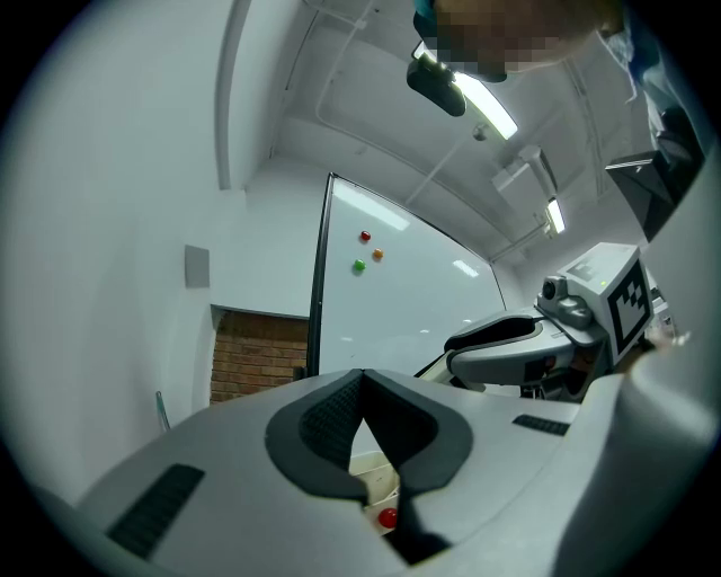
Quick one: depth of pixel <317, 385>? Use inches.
About 3.2 in.
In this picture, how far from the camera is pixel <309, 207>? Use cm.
That's 133.4 cm.
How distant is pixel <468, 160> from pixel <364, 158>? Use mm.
I get 1332 mm.
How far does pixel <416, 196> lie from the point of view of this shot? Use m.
Roughly 2.040 m.
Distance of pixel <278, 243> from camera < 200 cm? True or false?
true
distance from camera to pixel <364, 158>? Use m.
Roughly 1.594 m.
